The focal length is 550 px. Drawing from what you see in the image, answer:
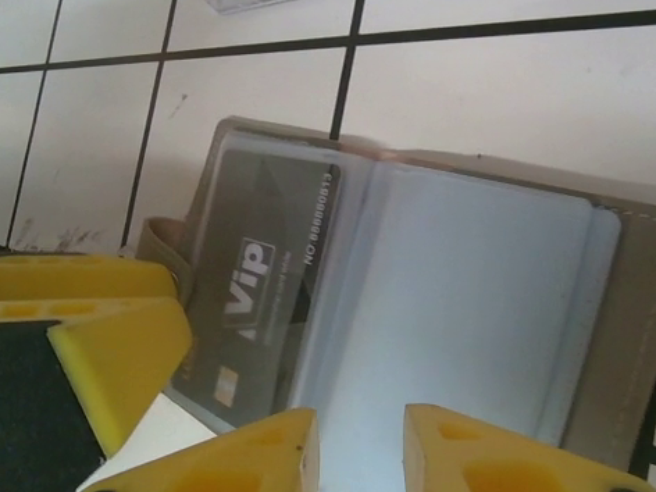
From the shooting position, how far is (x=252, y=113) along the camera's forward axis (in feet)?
0.656

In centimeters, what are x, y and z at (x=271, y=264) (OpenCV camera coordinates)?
(-1.7, 0.6, 17.2)

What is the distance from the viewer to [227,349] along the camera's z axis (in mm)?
179

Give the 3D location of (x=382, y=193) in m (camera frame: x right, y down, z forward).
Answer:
(0.015, -0.015, 0.153)

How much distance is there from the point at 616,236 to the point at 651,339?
24 mm

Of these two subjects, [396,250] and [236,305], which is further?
[236,305]

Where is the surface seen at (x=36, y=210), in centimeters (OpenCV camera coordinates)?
(-14.6, -1.8, 28.0)

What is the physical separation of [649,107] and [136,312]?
134mm

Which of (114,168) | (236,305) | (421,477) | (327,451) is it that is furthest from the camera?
(114,168)

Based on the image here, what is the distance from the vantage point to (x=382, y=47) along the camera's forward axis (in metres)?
0.170

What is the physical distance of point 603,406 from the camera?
0.119 m

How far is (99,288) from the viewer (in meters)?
0.186

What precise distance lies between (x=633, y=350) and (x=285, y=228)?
100mm

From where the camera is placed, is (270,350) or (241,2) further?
(241,2)

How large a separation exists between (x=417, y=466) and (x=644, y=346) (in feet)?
0.235

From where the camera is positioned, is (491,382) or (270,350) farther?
(270,350)

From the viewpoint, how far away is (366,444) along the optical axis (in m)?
0.146

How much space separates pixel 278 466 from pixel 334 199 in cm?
10.0

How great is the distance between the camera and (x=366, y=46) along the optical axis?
0.570ft

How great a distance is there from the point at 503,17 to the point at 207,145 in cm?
11.7

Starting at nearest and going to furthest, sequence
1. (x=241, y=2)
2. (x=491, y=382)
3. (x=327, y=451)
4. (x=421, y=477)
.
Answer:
(x=421, y=477), (x=491, y=382), (x=327, y=451), (x=241, y=2)

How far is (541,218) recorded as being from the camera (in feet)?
0.434

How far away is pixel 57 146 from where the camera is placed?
0.908 feet
